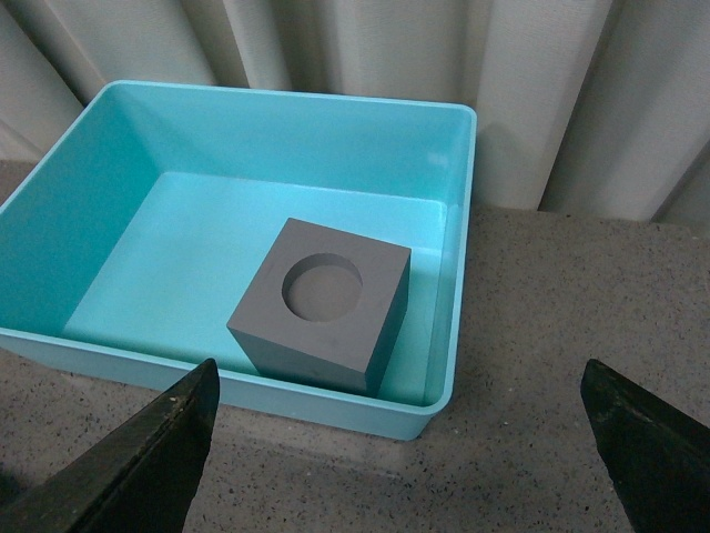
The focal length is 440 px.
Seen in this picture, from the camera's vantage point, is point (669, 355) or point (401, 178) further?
point (401, 178)

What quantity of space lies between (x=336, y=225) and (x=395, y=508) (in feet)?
0.776

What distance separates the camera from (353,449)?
0.298 m

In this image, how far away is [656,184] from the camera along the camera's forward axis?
361mm

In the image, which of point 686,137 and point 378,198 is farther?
point 378,198

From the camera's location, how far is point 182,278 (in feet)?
1.266

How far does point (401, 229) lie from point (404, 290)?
4.41 inches

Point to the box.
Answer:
(226, 379)

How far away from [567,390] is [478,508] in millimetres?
104

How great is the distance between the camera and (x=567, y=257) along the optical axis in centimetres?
37.6

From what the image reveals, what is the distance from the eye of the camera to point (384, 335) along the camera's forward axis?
0.274 meters

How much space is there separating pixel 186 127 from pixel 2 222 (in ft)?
0.559

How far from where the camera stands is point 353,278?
0.287m

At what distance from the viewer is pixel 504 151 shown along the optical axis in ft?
1.206

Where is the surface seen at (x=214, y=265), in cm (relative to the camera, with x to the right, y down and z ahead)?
(-12.5, -0.5, 39.1)

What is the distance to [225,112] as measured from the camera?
0.389 meters

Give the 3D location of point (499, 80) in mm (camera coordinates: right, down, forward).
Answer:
(107, -142, 325)

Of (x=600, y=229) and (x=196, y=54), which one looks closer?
(x=196, y=54)
